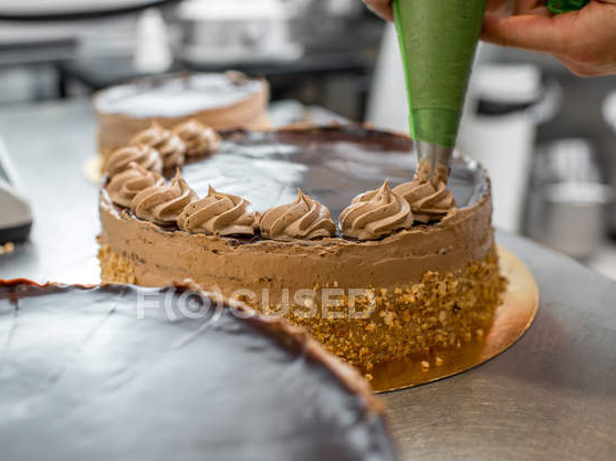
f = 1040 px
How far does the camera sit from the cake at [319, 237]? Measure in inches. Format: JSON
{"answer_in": 25.0}
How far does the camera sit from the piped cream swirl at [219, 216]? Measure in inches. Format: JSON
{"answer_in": 25.1}
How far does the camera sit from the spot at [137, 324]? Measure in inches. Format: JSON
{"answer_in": 20.7}
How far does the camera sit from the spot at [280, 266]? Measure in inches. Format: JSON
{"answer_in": 24.8}
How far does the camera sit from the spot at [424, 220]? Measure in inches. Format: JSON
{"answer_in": 25.9}
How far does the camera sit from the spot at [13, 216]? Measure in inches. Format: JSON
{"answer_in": 32.3}
